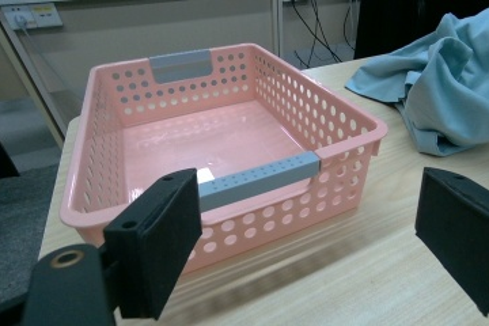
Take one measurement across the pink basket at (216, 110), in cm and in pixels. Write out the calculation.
Real span ~ 24.1 cm
Opposite edges: (82, 117), (359, 198)
Span in the image = sqrt((359 - 82)**2 + (198 - 117)**2) = 289 px
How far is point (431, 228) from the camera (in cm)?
9.1
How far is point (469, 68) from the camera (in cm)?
35.5
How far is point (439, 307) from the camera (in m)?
0.191
